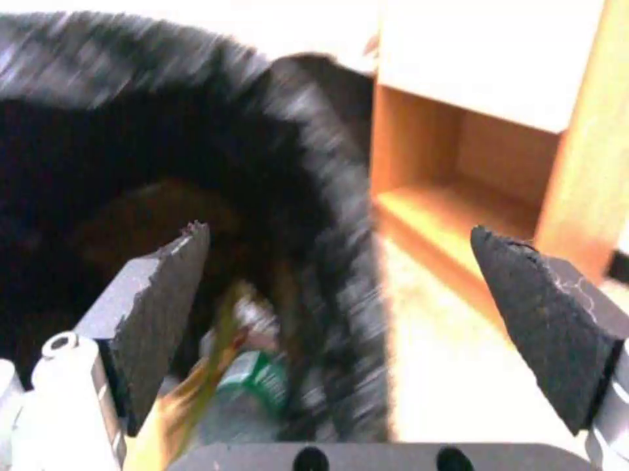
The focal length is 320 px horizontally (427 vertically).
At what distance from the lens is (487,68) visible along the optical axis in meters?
0.465

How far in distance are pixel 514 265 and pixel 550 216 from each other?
1.533ft

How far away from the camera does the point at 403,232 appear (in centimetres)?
72.8

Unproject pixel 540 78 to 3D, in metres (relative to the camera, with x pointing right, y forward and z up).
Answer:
(0.292, 0.409, 0.152)

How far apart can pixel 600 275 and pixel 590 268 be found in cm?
6.1

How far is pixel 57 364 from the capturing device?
6.3 cm

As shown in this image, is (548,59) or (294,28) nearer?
(548,59)

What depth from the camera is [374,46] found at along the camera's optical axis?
0.660 m

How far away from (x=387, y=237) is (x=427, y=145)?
21.2cm

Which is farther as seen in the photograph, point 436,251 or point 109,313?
point 436,251

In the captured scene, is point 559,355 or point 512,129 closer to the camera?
point 559,355

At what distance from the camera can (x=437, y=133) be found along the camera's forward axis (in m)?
0.821

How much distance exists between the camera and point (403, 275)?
71.0 cm

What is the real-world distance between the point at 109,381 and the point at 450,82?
1.871ft

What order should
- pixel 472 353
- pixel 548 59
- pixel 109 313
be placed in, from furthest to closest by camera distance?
1. pixel 472 353
2. pixel 548 59
3. pixel 109 313

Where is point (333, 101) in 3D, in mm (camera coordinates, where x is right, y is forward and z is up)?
(46, 776, 246)

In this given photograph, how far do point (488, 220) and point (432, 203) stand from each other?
0.412 ft

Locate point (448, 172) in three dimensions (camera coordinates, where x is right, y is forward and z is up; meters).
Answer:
(0.372, 0.882, 0.132)

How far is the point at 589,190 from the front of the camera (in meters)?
0.510

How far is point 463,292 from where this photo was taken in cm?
60.4

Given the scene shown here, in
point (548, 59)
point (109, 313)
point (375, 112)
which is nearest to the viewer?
point (109, 313)

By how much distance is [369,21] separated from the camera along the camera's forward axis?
2.153 ft

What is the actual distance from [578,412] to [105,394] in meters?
0.109
